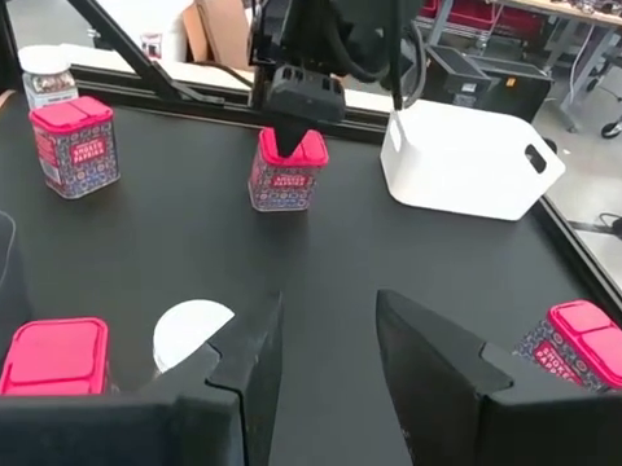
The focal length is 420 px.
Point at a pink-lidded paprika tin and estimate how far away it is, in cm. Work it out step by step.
Pixel: (74, 122)
Endpoints: (68, 101), (89, 193)
Apparent size = sqrt((89 - 68)^2 + (193 - 101)^2) = 94 px
Actual size: about 9.2 cm
Distance = focal length * actual size / apparent size = 420 * 9.2 / 94 = 41.1 cm
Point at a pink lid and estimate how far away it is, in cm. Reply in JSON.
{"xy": [57, 355], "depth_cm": 21.7}
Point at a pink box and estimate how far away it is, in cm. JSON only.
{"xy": [578, 344], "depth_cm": 28.9}
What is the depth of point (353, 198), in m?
0.515
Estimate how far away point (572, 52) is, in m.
3.646
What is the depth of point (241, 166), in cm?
52.6
